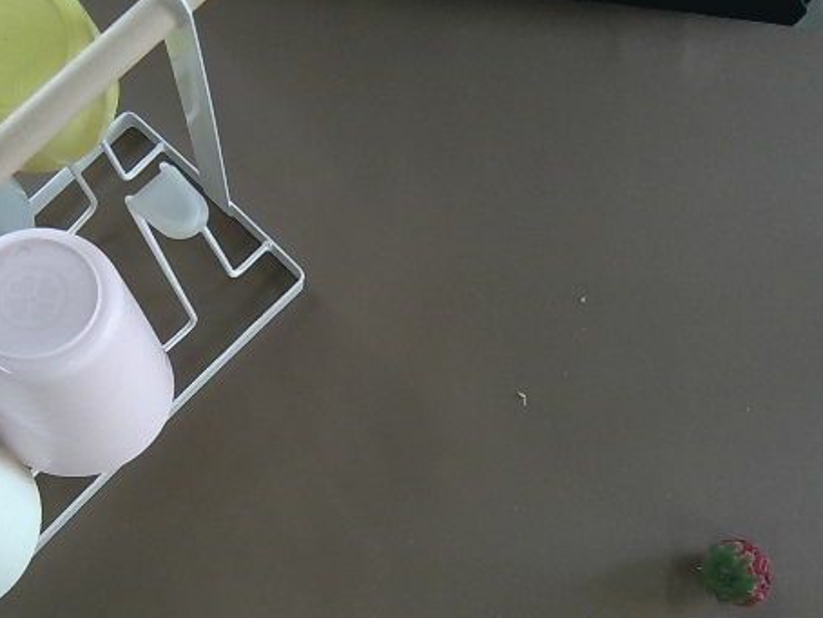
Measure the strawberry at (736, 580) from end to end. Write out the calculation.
True span: about 3.1 cm
Opposite edges: (736, 539), (736, 604)
Apparent span = 604 - 539 = 65 px
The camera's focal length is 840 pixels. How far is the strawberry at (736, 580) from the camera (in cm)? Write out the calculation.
Depth = focal length * true span / apparent span = 840 * 3.1 / 65 = 40.1 cm
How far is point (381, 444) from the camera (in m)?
0.43
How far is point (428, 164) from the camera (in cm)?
45.8
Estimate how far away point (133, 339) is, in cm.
29.5
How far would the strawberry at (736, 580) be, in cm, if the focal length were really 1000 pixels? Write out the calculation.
Depth = focal length * true span / apparent span = 1000 * 3.1 / 65 = 47.7 cm
